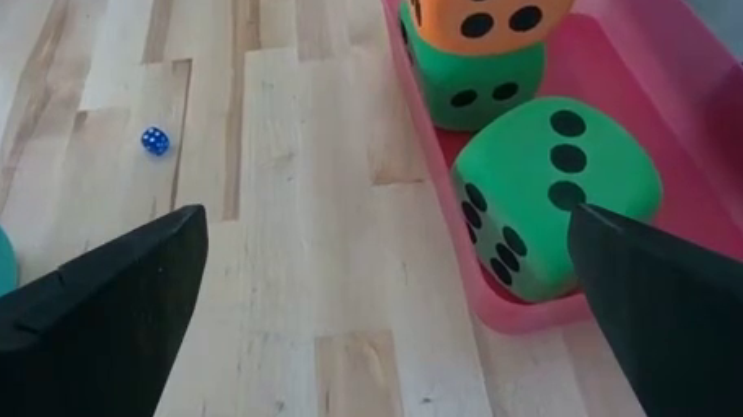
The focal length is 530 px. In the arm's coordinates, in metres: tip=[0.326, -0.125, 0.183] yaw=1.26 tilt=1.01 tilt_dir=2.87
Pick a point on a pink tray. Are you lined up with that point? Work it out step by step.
Pink tray: pixel (730, 113)
Where the gripper would land if lowered vertically: (390, 411)
Error right in the image ≈ 0.208 m
Error up in the image ≈ 0.147 m
Image right, in the arm's axes = (cos(yaw), sin(yaw)) = (cos(1.26), sin(1.26)) = (0.306, 0.952)
Image up, in the arm's axes = (-sin(yaw), cos(yaw)) = (-0.952, 0.306)
Move = error right × image right + error up × image up = 0.208 × (0.306, 0.952) + 0.147 × (-0.952, 0.306) = (-0.076, 0.243) m
New position = tip + move = (0.326, -0.125) + (-0.076, 0.243) = (0.250, 0.118) m
Length of the move = √((-0.076)² + 0.243²) = 0.255 m
Lined up (within 0.02 m)? 0.255 ≥ 0.02, so no
